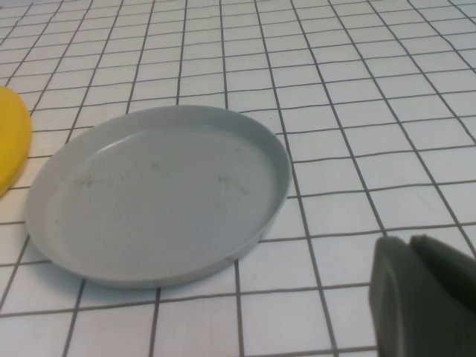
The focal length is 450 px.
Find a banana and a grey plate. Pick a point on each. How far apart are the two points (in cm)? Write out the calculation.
Banana: pixel (11, 142), depth ≈ 35.6 cm
Grey plate: pixel (160, 190), depth ≈ 33.9 cm
Offset in the image plane ≈ 12.4 cm
Depth offset = 35.6 − 33.9 = 1.7 cm
Total distance = √(offset in the image plane² + depth offset²) = √(12.4² + 1.7²) = 12.5 cm
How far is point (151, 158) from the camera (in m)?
0.369
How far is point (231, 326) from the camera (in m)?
0.250
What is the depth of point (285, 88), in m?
0.439
